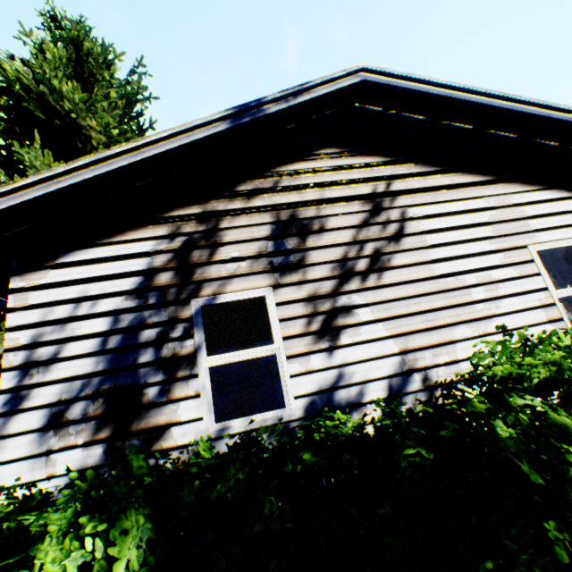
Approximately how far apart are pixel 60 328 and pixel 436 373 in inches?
182

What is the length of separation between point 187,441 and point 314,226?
3.13 metres

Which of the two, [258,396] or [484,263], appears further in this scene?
[258,396]

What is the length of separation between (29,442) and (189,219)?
10.00ft

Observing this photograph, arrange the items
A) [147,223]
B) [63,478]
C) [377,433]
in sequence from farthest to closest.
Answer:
[147,223] → [63,478] → [377,433]

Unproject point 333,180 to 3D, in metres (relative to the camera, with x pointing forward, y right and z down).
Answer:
(4.44, 0.74, -1.64)

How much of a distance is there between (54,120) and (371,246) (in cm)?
1287

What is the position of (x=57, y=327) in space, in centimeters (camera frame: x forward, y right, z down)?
(336, -268, 49)

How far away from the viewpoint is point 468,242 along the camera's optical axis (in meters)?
4.31

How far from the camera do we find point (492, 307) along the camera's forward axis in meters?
4.01

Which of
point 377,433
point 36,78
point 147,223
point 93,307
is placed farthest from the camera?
point 36,78

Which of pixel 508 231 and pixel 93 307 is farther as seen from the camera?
pixel 508 231

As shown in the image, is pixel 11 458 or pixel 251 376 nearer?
pixel 11 458

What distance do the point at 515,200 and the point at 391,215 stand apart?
2.19 meters

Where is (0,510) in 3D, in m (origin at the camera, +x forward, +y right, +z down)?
(1.83, -1.83, 1.44)

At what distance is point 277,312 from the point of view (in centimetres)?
368

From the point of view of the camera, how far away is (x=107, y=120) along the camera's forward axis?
37.8 feet

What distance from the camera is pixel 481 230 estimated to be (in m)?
4.41

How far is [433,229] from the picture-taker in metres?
4.33

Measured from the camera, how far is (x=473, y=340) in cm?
382

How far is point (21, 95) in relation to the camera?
9.98 metres

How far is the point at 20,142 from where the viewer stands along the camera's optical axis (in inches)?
438

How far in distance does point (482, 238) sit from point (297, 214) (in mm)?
2853
